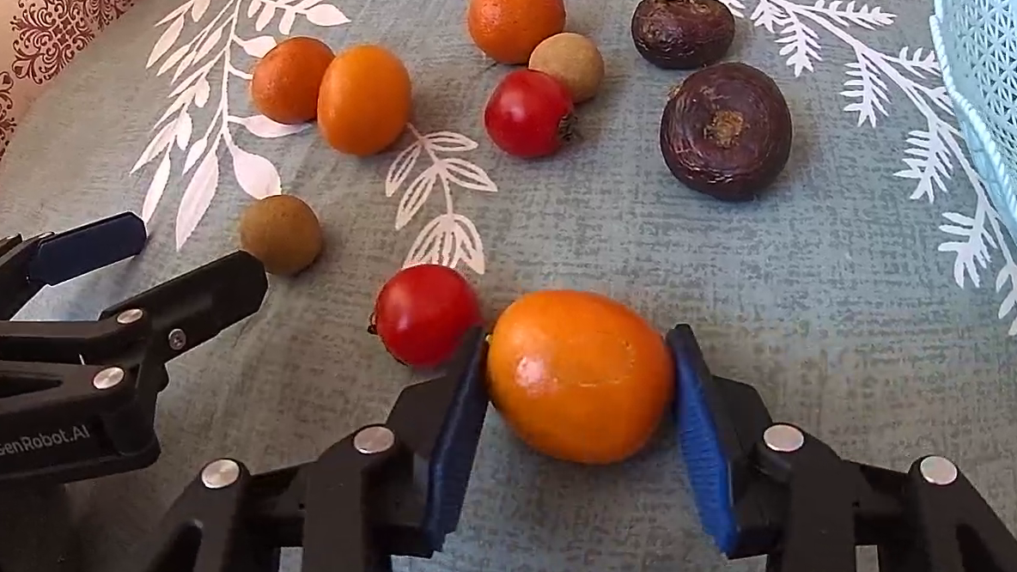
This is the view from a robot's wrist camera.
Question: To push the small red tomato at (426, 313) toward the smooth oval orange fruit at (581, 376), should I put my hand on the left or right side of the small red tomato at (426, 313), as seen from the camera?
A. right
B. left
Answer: B

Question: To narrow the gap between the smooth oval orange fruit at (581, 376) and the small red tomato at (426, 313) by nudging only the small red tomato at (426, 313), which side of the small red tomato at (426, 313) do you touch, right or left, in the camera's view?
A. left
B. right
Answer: A

